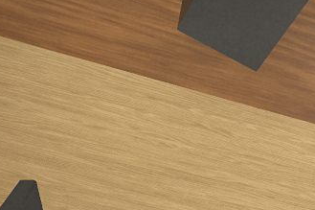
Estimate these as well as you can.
The Euclidean distance from the gripper fingertips to the block near (241, 1) is 0.112 m.
